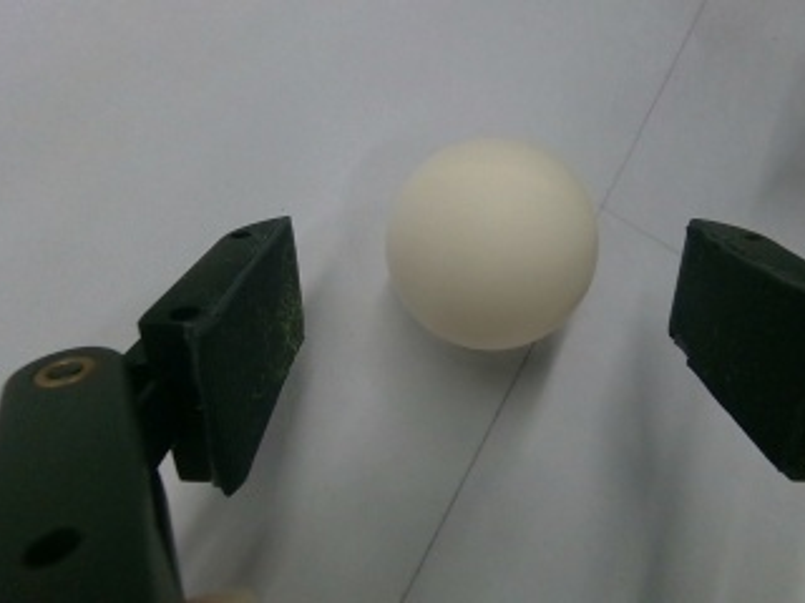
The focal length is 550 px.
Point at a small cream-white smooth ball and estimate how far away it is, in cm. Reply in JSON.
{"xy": [491, 234], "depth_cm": 8.9}
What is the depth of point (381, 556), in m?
0.100
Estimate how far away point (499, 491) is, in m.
0.109
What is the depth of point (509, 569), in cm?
10.4
